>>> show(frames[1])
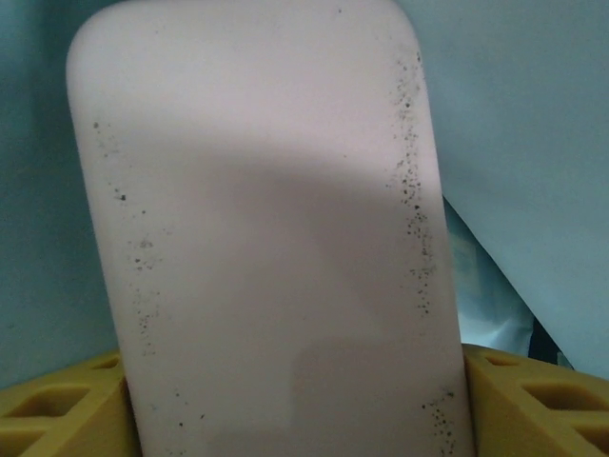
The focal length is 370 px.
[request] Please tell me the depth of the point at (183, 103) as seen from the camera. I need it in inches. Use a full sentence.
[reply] Seen from the camera, the point at (183, 103) lies at a depth of 2.6 inches.
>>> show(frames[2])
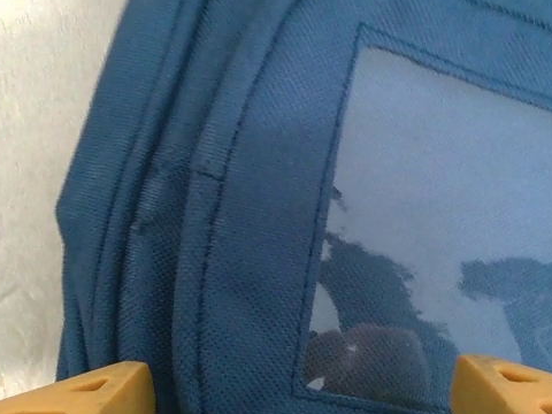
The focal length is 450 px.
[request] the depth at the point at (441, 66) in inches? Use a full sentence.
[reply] The point at (441, 66) sits 4.8 inches from the camera.
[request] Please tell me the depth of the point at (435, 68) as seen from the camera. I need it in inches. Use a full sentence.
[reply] Along the camera's viewing axis, the point at (435, 68) is 4.8 inches out.
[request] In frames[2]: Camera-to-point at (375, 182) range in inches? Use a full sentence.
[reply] The camera depth at the point at (375, 182) is 4.7 inches.
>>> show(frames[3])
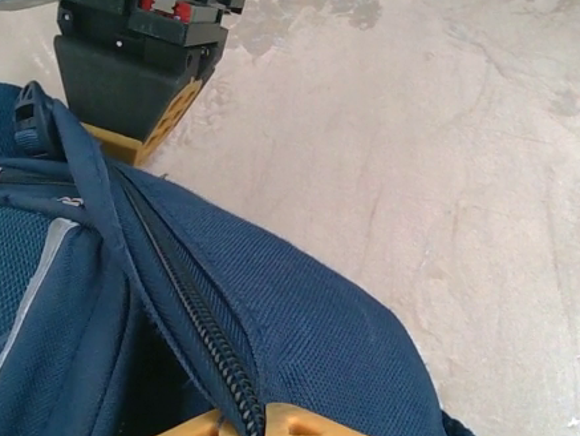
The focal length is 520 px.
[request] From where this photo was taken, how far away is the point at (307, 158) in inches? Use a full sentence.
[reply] Relative to the camera, the point at (307, 158) sits at a depth of 13.0 inches.
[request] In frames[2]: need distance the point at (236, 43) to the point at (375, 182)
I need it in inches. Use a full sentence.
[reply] Going straight from the point at (236, 43) to the point at (375, 182) covers 2.0 inches.
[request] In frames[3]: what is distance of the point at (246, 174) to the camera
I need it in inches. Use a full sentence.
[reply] Measured from the camera, the point at (246, 174) is 12.9 inches away.
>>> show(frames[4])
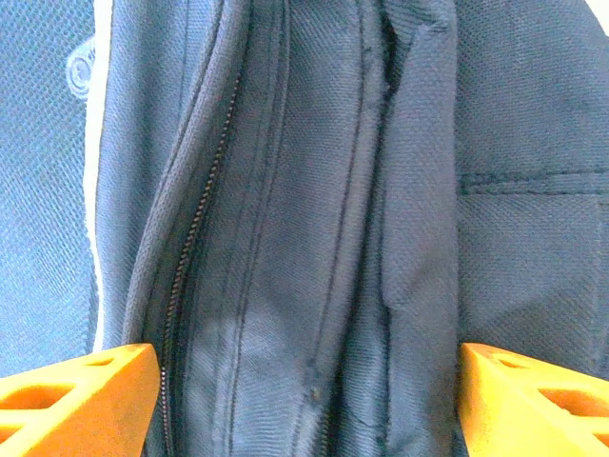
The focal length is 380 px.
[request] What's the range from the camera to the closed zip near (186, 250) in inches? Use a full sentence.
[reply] The photo places the closed zip near (186, 250) at a depth of 3.8 inches.
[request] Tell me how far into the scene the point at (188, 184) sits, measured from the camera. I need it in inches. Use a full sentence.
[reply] The point at (188, 184) appears at a camera distance of 3.6 inches.
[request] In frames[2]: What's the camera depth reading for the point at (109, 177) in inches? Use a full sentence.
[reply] The point at (109, 177) has a depth from the camera of 3.9 inches.
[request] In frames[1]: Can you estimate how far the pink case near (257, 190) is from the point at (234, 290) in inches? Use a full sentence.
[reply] Measured in 3D, the distance from the point at (234, 290) to the pink case near (257, 190) is 0.7 inches.
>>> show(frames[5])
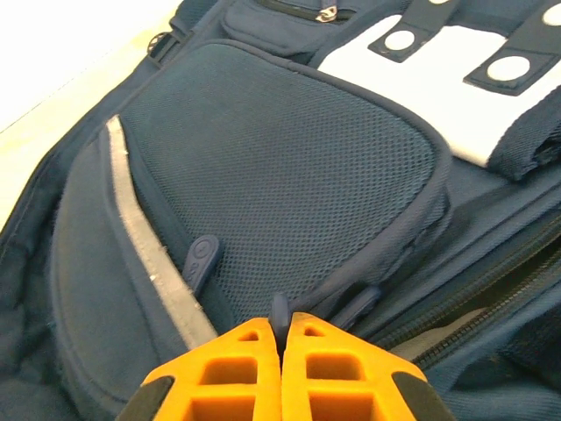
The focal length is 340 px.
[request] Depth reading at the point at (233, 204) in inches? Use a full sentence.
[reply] The estimated depth of the point at (233, 204) from the camera is 5.8 inches.
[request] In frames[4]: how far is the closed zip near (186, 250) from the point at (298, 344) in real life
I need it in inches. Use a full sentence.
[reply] The estimated distance from the closed zip near (186, 250) to the point at (298, 344) is 1.5 inches.
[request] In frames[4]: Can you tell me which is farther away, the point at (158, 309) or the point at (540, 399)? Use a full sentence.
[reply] Of the point at (158, 309) and the point at (540, 399), the more distant from the viewpoint is the point at (158, 309).
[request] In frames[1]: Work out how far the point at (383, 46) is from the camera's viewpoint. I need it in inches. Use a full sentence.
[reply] Seen from the camera, the point at (383, 46) lies at a depth of 2.7 inches.
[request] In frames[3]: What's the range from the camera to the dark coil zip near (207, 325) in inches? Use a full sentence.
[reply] The z-distance from the camera to the dark coil zip near (207, 325) is 3.6 inches.
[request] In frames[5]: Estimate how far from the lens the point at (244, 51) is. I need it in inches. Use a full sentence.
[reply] The camera depth at the point at (244, 51) is 8.0 inches.
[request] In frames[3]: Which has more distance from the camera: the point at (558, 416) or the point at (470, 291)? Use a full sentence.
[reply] Given the point at (470, 291) and the point at (558, 416), the farther one from the lens is the point at (470, 291).
